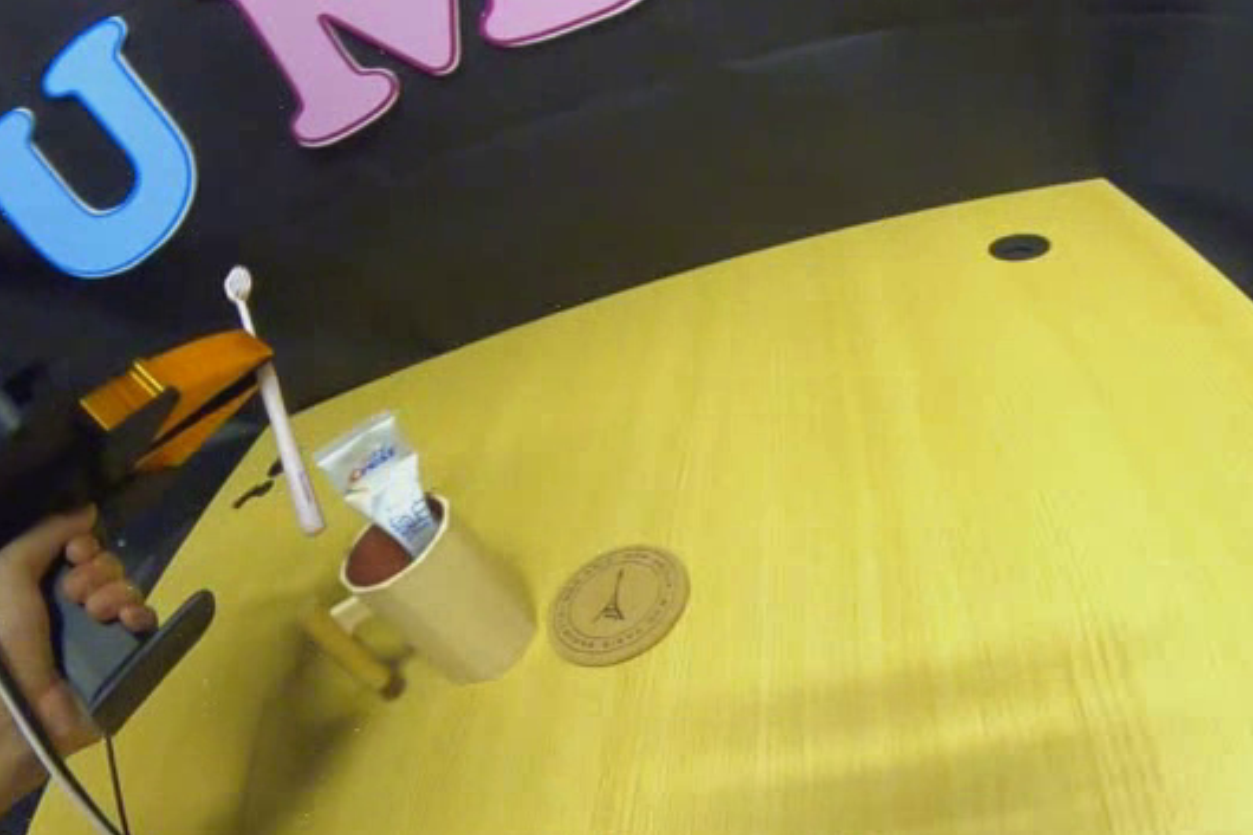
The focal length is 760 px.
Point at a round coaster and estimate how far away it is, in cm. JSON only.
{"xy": [625, 599], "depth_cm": 42.5}
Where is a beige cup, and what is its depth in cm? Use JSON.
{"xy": [457, 606], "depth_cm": 39.5}
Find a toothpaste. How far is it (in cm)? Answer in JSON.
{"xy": [372, 464], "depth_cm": 35.9}
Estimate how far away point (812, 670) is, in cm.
34.3
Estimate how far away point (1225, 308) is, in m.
0.38
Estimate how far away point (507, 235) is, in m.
0.69
